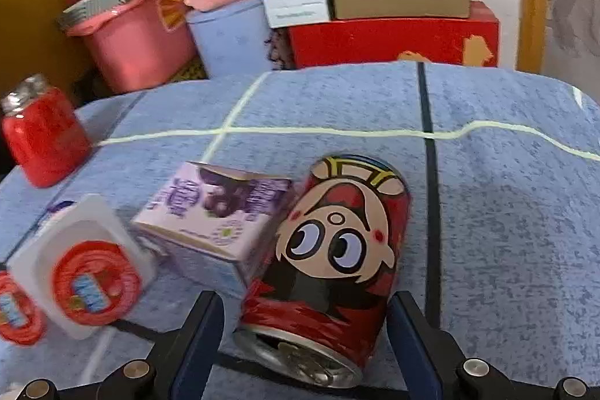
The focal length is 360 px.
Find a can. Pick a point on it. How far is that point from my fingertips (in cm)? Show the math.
Where the fingertips would meet: at (305, 309), depth ≈ 12.9 cm
Can: at (327, 267), depth ≈ 11.2 cm
Ahead = object depth - fingertip depth = 11.2 - 12.9 = -1.7 cm
Right of the fingertips ≈ 0.7 cm
Down from the fingertips ≈ -1.8 cm
Distance = √(ahead² + right² + down²) = √((-1.7)² + 0.7² + (-1.8)²) = 2.6 cm
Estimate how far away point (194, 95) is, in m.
0.340
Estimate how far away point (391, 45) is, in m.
0.571
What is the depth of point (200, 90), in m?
0.347
